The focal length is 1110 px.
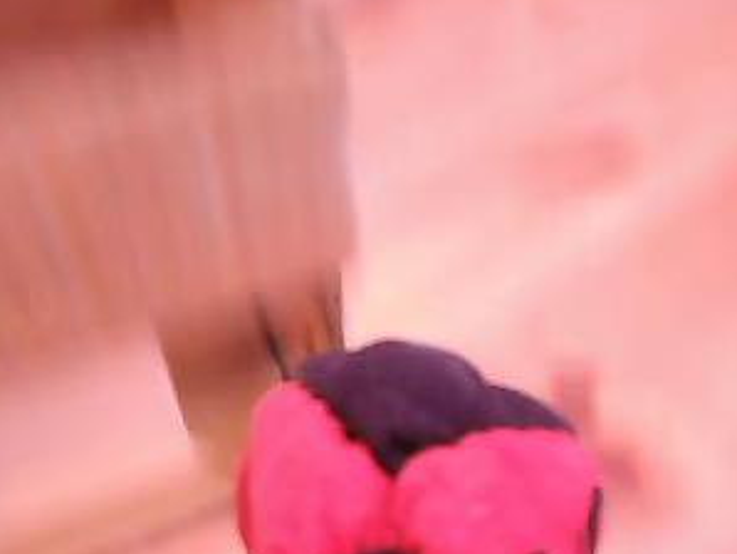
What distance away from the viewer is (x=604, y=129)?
49.9cm

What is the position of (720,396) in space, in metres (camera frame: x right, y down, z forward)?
(0.125, 0.043, 0.398)

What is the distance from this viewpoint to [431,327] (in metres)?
0.424

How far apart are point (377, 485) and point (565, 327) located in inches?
13.25

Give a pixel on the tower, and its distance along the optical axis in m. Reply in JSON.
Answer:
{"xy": [485, 535], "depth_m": 0.087}

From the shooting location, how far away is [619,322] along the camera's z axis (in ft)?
1.387

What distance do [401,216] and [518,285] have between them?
0.199 feet

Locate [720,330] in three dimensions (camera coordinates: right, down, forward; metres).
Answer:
(0.131, 0.020, 0.418)

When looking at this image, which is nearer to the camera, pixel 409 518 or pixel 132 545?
pixel 409 518

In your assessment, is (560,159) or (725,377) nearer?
(725,377)

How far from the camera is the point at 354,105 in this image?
0.518 meters

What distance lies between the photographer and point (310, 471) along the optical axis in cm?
9.5

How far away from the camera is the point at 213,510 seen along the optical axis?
35.7 centimetres

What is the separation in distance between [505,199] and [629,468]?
0.139m

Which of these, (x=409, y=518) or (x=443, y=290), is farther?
(x=443, y=290)

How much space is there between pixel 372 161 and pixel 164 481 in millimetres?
186

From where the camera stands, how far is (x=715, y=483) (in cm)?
37.3

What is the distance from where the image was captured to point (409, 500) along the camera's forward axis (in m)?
0.091
